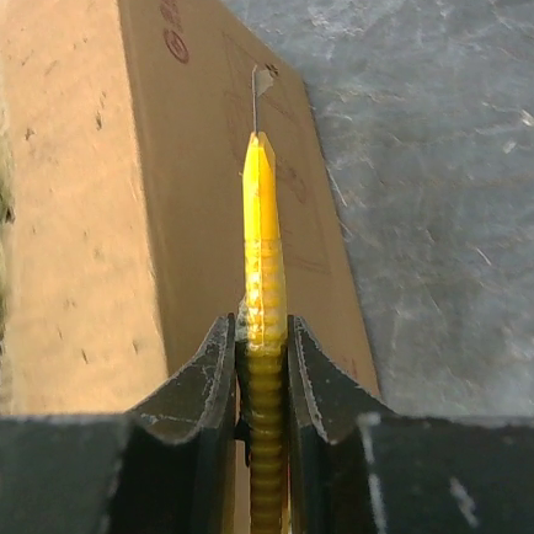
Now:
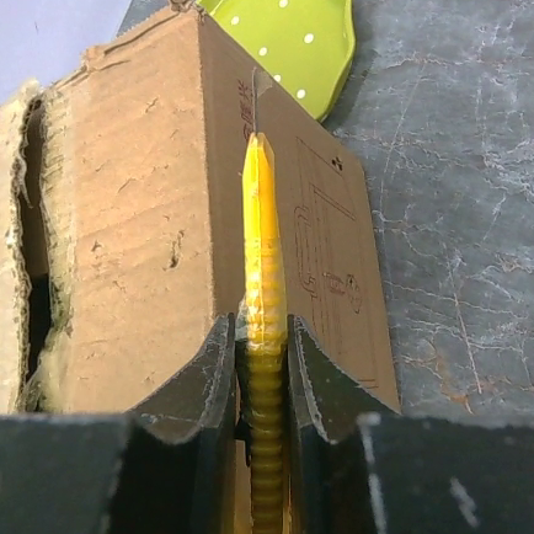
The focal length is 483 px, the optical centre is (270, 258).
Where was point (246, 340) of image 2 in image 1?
on the gripper
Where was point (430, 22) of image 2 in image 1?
out of view
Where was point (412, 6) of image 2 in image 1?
out of view
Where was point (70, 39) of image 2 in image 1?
out of view
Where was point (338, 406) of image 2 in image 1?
on the gripper
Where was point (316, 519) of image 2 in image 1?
on the gripper
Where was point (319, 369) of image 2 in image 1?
on the gripper
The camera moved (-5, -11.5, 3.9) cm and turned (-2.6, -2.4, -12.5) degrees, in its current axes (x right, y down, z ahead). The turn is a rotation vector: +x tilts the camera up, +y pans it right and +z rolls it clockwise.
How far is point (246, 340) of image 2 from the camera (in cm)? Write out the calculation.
Match in image 1: it moves with the camera, so can't triangulate
Depth ~ 11.5 cm
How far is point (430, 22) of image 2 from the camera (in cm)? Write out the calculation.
Match in image 1: out of view, so can't triangulate
Depth ~ 33.8 cm
